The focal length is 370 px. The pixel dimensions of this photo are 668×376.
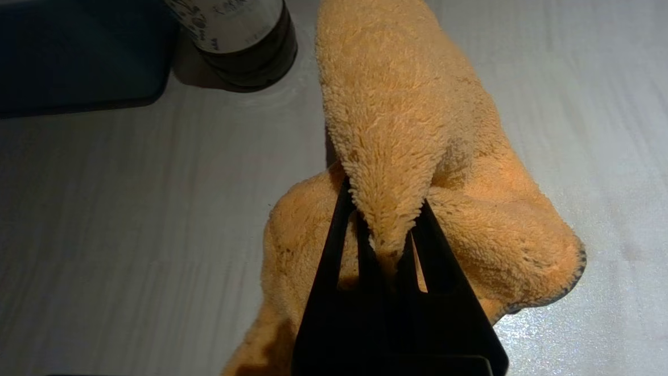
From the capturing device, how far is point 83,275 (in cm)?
23.2

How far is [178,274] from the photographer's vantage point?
0.219m

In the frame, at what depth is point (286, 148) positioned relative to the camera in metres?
0.237

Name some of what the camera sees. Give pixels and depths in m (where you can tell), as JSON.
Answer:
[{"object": "cloth", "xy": [401, 127]}, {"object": "tabletop", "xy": [93, 224], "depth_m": 0.244}]

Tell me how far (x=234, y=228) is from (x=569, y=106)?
210 millimetres

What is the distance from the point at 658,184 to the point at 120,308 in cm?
30.5

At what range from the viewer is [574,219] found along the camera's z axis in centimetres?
18.7

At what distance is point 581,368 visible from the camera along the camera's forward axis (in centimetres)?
16.3

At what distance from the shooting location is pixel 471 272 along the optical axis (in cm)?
13.0

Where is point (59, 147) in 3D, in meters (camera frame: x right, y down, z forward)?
(-0.201, -0.030, 0.275)

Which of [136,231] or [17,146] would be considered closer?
[136,231]

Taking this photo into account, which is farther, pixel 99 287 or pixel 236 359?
pixel 99 287

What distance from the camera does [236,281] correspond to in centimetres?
21.0

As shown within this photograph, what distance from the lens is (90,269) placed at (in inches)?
9.14

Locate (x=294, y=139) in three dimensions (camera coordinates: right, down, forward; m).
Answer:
(-0.025, -0.031, 0.238)

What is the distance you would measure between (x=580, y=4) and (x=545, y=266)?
206 millimetres

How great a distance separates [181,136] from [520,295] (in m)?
0.227

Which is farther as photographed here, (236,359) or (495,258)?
(236,359)
